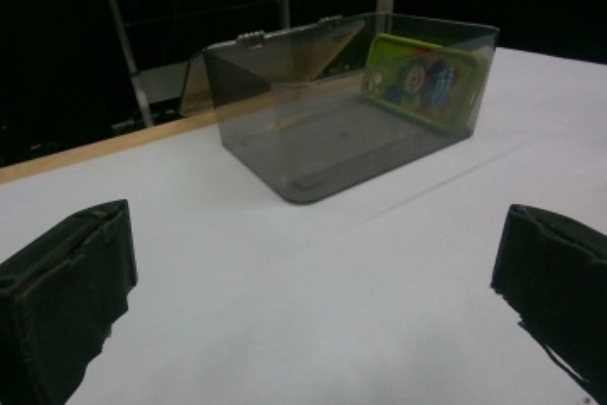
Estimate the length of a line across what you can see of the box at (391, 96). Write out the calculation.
Real size: about 25.2 cm
Opposite edges: (220, 129), (485, 78)
Size in the image = sqrt((485 - 220)^2 + (129 - 78)^2) = 270 px
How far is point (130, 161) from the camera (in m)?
0.388
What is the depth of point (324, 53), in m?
0.436
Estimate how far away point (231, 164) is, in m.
0.363
